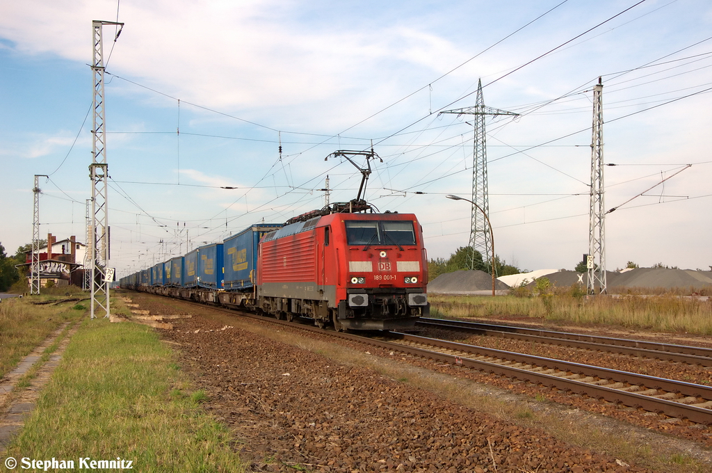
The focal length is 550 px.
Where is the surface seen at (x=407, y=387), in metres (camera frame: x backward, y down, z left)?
(-8.73, 2.40, -0.82)

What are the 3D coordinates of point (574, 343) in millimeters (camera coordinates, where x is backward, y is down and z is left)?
(-13109, 2558, -5207)

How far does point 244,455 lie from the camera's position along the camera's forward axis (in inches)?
206

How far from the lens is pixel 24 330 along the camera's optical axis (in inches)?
713

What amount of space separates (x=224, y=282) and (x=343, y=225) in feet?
54.3

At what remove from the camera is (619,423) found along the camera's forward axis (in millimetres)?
6762

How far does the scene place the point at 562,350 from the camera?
1248 centimetres

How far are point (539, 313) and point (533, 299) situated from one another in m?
2.31

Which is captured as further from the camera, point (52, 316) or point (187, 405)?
point (52, 316)

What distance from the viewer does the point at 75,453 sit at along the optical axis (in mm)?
5062

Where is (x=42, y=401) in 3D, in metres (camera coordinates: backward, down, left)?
(-7.35, 2.20, 4.18)

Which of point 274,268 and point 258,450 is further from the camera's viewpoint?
point 274,268

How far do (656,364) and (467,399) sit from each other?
491 cm

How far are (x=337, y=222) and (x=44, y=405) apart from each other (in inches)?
352

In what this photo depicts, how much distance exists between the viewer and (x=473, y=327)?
17.8 metres

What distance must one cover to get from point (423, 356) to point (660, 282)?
4281 cm

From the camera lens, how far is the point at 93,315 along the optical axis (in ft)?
74.7

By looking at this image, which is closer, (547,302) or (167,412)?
(167,412)

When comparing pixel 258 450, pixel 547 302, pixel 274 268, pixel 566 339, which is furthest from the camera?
pixel 547 302

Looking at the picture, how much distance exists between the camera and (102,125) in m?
22.0

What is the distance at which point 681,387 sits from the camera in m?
8.02

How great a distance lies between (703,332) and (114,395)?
1648 cm

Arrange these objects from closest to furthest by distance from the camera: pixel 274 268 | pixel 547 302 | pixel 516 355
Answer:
pixel 516 355 < pixel 274 268 < pixel 547 302
